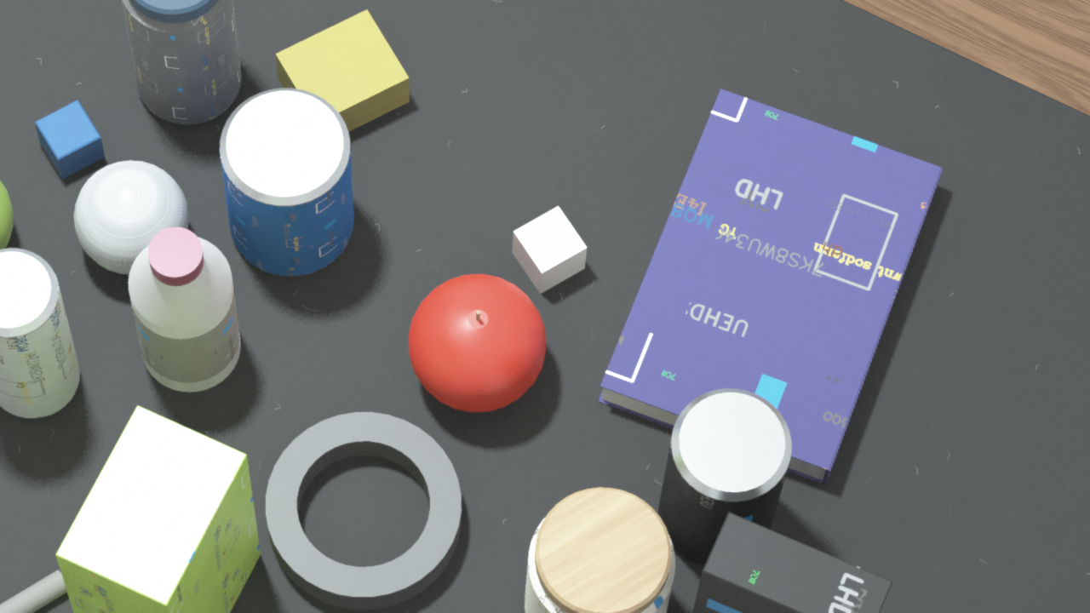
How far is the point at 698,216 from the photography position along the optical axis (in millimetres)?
2035

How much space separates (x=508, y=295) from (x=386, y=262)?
4.28 inches

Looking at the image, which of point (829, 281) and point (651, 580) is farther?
point (829, 281)

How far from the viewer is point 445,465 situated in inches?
77.63

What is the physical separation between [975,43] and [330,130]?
1167 millimetres

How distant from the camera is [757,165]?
2.050m

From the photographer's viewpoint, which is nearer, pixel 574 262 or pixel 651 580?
pixel 651 580

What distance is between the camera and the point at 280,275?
2.035 meters

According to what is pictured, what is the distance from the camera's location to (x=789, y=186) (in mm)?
2045

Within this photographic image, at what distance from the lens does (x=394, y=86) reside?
205.6 centimetres

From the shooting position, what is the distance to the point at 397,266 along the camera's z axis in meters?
2.044

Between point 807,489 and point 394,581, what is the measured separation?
24.8cm

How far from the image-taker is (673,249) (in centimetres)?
202.7

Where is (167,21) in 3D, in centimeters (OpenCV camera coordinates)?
(-21.4, -16.1, 195.1)

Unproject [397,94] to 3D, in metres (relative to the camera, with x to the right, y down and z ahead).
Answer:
(-0.089, -0.127, 2.068)

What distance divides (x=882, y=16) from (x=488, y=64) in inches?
38.44

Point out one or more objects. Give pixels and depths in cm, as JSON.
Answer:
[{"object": "bottle", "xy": [185, 311], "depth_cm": 191.4}]
